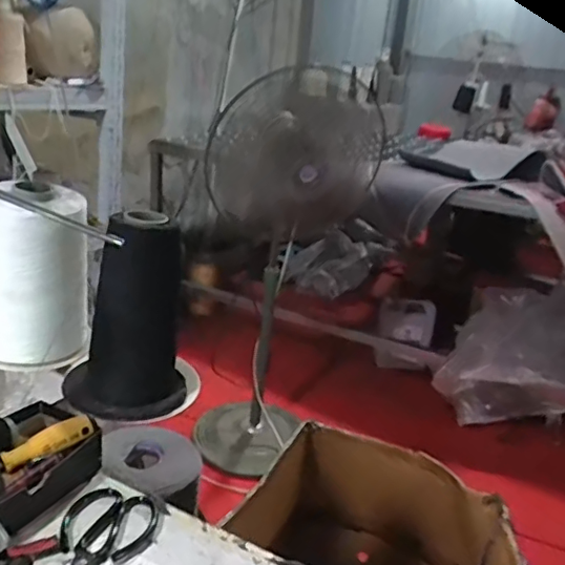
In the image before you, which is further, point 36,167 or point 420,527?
point 36,167

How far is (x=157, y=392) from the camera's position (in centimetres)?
54.3

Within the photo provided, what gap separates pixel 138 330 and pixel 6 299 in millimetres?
136

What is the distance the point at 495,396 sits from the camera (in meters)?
2.200

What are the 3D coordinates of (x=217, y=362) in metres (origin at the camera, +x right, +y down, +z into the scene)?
(-0.234, 0.292, 2.141)

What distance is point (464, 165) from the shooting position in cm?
235.1

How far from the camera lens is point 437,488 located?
1.109 meters

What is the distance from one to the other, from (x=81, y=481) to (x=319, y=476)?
0.630 meters

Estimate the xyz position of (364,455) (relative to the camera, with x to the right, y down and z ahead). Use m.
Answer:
(0.163, 0.341, 1.165)

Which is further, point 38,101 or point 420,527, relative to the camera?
point 38,101

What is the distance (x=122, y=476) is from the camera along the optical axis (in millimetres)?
981

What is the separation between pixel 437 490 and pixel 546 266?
1.670 meters

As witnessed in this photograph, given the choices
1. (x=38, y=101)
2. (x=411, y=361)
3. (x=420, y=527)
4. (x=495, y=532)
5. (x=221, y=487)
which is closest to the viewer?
(x=495, y=532)

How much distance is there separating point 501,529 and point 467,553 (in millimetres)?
138

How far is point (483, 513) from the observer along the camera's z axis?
3.418ft

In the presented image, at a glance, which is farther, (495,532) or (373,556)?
(373,556)

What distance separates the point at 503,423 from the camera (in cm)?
233.8

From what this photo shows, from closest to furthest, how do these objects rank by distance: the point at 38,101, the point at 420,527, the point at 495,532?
the point at 495,532 < the point at 420,527 < the point at 38,101

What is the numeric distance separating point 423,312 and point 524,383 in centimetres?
60.5

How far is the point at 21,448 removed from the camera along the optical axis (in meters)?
0.664

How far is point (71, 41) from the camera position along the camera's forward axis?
1681 mm

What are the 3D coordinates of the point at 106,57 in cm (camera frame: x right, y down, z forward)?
(-52.8, -67.6, 177.1)

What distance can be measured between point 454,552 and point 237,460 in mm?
1091
